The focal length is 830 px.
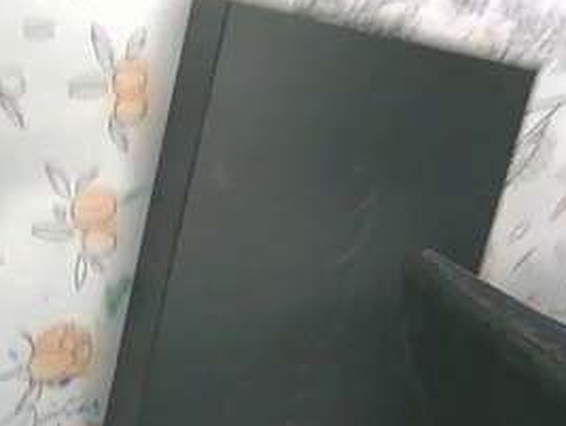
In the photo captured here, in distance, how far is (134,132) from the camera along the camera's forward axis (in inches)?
8.79

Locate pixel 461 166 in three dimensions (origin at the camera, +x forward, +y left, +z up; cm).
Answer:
(24.3, -5.0, 1.3)

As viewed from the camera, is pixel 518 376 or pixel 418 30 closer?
pixel 518 376

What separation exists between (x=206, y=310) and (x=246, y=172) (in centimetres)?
3.8

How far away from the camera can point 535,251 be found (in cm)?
30.1

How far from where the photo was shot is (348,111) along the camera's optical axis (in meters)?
0.22

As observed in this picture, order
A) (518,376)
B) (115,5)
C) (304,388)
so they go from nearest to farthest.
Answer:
(518,376) → (115,5) → (304,388)

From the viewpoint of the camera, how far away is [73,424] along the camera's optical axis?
0.24 meters

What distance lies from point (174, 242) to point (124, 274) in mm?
31

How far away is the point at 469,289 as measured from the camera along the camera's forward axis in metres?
0.12

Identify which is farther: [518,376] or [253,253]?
[253,253]

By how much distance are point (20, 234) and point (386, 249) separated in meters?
0.10

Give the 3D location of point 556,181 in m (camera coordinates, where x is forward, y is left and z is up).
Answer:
(0.295, -0.092, 0.011)

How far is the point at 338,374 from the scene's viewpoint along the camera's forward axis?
0.805 feet

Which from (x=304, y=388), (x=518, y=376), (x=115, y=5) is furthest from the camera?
(x=304, y=388)

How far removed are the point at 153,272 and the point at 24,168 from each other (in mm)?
44

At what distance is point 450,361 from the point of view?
128 millimetres

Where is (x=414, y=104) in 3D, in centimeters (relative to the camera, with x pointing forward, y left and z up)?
(22.9, -3.5, 2.9)

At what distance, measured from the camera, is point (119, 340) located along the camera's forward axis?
0.787 feet

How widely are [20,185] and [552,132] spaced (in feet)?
0.58

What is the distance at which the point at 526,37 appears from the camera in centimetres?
27.1

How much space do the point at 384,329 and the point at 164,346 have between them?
67mm
